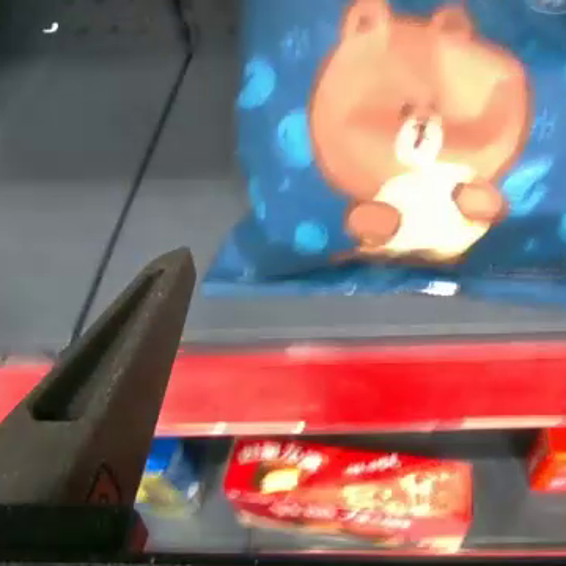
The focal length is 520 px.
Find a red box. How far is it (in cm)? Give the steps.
Location: (389, 497)
Edges: (224, 476), (471, 509)
Apparent size = √((471 − 224)² + (509 − 476)²) = 249 px
Physical size ≈ 21.9 cm
Depth = focal length × physical size ÷ apparent size = 520 × 21.9 ÷ 249 = 45.7 cm
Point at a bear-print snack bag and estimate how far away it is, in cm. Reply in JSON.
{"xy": [431, 107], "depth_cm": 16.7}
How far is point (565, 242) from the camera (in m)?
0.192
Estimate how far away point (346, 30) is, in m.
0.158
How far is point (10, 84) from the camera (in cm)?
36.0
